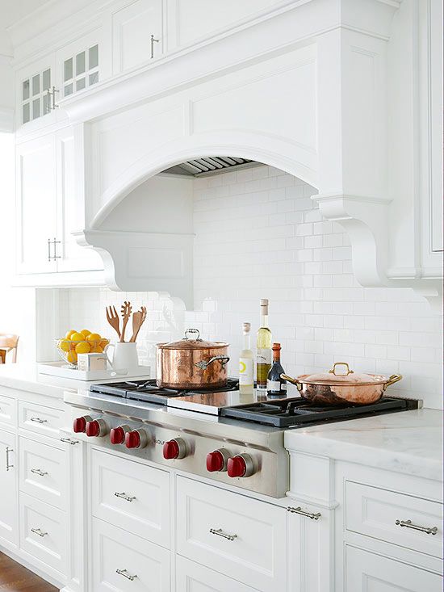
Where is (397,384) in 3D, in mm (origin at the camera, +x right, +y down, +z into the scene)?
(659, 333, 2826)

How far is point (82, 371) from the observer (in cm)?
372

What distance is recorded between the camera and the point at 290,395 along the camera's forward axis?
113 inches

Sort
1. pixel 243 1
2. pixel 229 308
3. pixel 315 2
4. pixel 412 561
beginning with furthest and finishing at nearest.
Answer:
pixel 229 308 > pixel 243 1 > pixel 315 2 > pixel 412 561

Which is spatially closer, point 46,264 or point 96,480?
point 96,480

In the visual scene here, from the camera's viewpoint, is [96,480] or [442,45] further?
[96,480]

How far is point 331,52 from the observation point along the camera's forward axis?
2.36 meters

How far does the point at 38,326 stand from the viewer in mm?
4668

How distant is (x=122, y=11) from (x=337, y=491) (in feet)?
8.32

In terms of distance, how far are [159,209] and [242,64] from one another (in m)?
1.19

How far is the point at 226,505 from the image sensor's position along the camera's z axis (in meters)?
2.56

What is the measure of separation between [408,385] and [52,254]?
218 centimetres

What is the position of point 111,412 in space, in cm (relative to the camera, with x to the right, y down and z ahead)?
(-45, 47, 305)

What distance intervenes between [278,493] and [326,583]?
29cm

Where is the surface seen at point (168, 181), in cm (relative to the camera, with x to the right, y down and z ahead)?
(-27, -57, 376)

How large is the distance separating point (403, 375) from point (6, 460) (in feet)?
7.63

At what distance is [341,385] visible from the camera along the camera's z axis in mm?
2580

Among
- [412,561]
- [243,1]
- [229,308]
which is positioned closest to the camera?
[412,561]

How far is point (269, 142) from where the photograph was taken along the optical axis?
2.59 meters

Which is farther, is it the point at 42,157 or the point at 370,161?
the point at 42,157

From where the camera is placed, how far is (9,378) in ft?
13.0

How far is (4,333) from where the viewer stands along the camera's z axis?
213 inches

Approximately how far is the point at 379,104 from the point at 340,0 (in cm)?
35
